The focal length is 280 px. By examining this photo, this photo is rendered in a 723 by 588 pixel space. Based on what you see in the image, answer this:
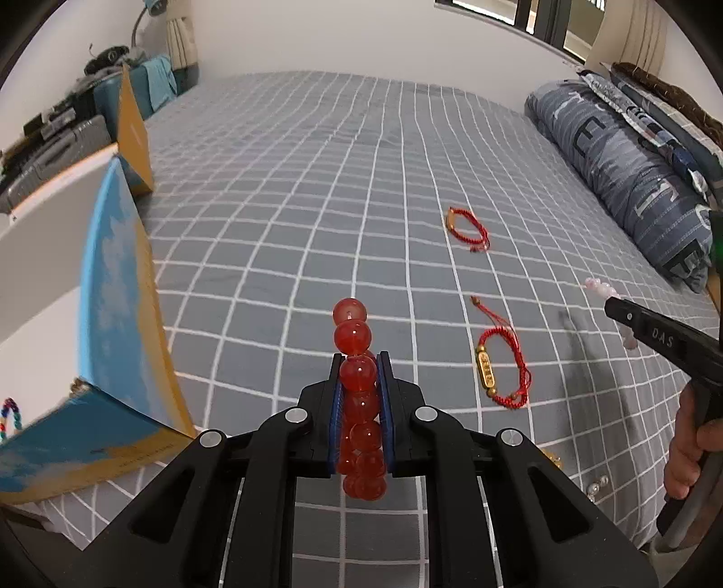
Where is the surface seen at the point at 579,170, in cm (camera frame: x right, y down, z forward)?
(71.9, -41.5, 62.3)

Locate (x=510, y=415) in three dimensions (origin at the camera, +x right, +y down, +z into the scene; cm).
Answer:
(11.7, 9.2, 17.9)

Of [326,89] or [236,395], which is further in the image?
[326,89]

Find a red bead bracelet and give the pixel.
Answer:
(357, 367)

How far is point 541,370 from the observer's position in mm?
204

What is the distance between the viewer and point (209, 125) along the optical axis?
0.545m

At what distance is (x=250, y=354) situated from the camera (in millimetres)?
192

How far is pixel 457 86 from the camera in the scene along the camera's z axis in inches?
32.04

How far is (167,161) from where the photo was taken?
0.413 meters

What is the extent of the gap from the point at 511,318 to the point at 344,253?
17.5cm

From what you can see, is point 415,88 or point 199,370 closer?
point 199,370

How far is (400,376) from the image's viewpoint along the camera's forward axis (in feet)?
0.640

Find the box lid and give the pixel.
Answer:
(133, 131)

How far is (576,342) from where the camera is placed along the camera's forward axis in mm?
227

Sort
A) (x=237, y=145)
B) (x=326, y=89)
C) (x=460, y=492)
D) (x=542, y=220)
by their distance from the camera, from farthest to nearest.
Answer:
1. (x=326, y=89)
2. (x=237, y=145)
3. (x=542, y=220)
4. (x=460, y=492)

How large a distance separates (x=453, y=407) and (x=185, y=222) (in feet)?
1.116

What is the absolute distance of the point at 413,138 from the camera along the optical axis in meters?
0.552

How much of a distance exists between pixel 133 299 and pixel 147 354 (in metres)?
0.041

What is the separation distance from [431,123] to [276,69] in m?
0.697
